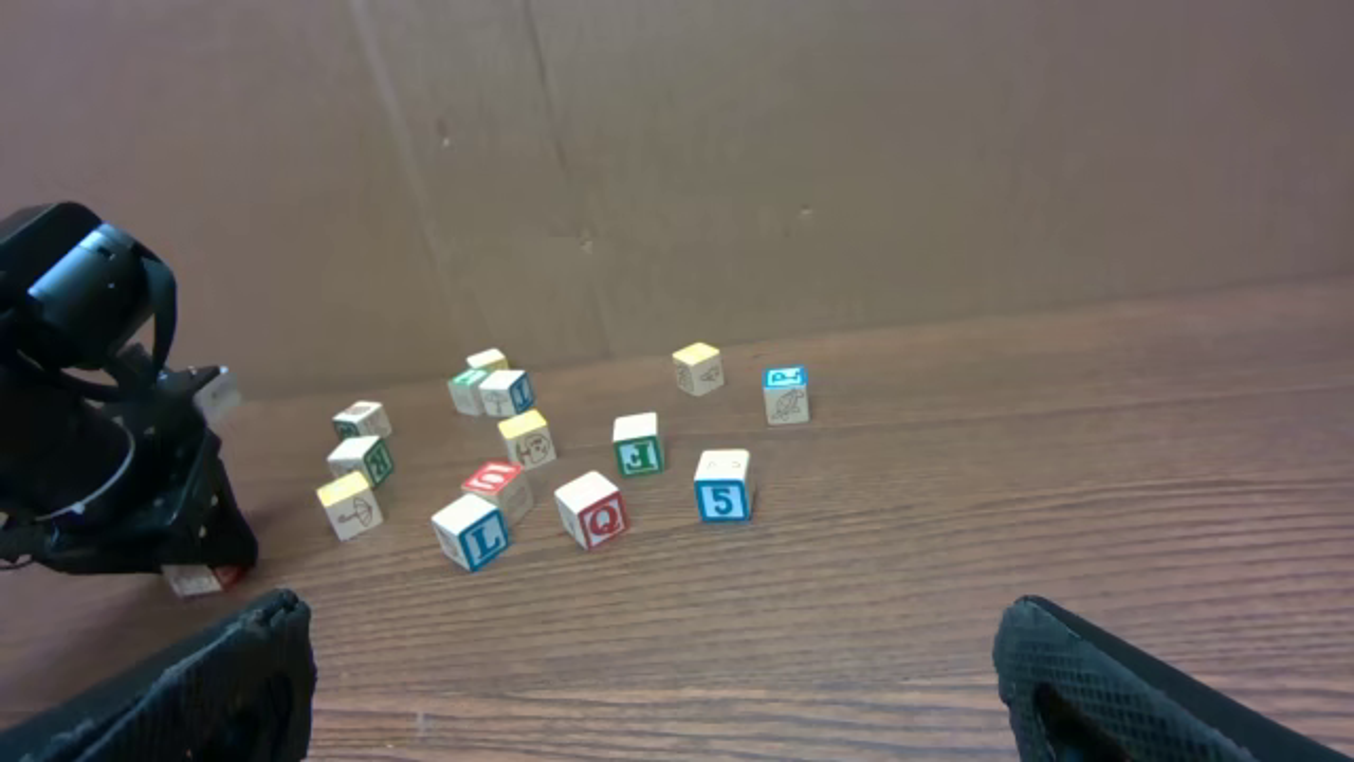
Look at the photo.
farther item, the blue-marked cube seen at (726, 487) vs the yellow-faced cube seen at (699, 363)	The yellow-faced cube
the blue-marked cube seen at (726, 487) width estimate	3.3 centimetres
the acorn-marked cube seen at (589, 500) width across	3.7 centimetres
